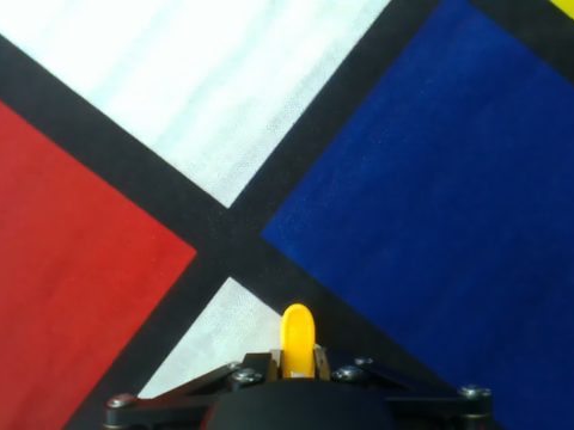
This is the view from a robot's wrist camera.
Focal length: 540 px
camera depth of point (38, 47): 11.0 inches
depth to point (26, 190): 11.1 inches
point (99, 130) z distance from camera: 11.0 inches
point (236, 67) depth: 10.8 inches
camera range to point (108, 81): 10.9 inches
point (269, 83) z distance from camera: 10.8 inches
